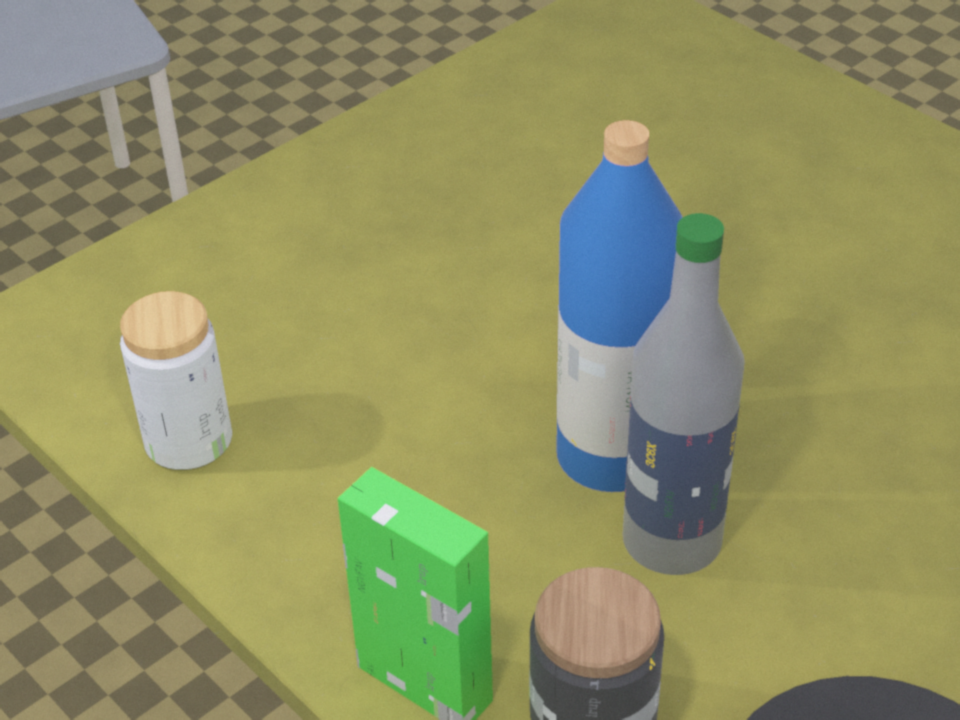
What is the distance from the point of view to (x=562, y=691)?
1.042 meters

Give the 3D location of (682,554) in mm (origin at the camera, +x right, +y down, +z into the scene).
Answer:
(149, 143, 1196)

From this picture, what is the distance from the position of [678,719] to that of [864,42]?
8.335 feet

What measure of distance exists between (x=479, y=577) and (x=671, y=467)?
182 mm

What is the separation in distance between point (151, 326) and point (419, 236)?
1.172ft

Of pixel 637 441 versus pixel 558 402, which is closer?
pixel 637 441

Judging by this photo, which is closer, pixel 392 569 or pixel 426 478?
pixel 392 569

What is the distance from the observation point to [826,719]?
3.614ft

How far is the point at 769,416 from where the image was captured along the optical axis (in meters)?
1.330

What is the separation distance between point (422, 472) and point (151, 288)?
341 mm

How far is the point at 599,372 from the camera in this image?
3.897 ft

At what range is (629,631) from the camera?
3.399 feet

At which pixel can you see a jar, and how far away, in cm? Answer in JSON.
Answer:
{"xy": [595, 648], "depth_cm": 102.7}

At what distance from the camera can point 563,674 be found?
3.392 feet

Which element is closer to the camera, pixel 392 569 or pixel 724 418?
pixel 392 569

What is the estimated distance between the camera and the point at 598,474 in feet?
4.142

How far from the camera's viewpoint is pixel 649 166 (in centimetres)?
110.9

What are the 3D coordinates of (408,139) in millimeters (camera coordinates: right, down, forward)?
(-72, -221, 1624)
